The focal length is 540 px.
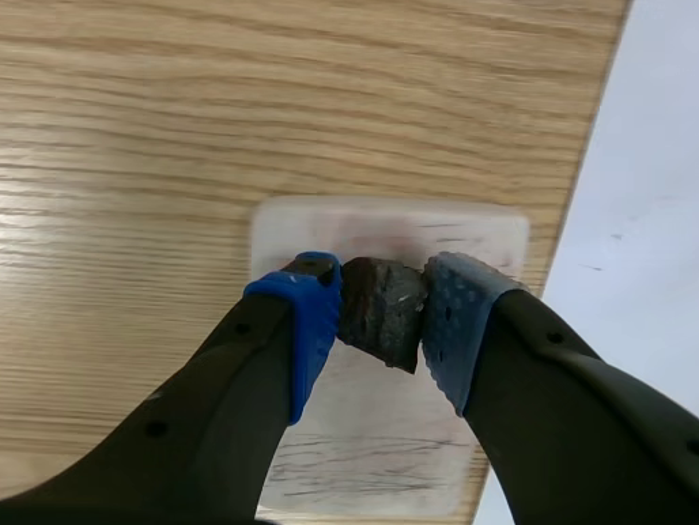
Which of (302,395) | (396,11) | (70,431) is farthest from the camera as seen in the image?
(70,431)

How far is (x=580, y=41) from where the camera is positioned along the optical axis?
0.112 metres

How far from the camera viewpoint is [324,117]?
0.117 metres

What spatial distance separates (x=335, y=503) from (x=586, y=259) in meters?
0.098

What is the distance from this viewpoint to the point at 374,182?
0.125 meters

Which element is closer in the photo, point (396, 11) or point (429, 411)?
point (396, 11)

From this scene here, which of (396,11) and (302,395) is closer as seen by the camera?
(396,11)

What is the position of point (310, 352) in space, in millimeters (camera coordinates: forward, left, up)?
(128, 9, -22)

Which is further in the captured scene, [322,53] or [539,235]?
[539,235]

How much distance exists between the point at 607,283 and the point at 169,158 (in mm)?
113

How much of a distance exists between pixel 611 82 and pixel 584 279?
0.161 feet

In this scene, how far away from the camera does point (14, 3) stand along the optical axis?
10.3cm

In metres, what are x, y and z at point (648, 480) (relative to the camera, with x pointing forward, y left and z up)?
(0.077, -0.042, -0.031)

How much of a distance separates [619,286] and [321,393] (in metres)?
0.082

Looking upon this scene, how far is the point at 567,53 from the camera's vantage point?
0.113 m

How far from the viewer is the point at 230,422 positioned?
3.48 inches

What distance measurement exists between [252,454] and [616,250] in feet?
0.329

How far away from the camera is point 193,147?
0.118 metres

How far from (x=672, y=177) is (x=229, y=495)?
0.119 metres

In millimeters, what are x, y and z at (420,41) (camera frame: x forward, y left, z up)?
(111, -15, 45)

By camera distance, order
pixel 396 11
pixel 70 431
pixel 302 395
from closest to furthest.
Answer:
1. pixel 396 11
2. pixel 302 395
3. pixel 70 431

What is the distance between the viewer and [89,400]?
152 millimetres

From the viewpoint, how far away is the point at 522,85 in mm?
116
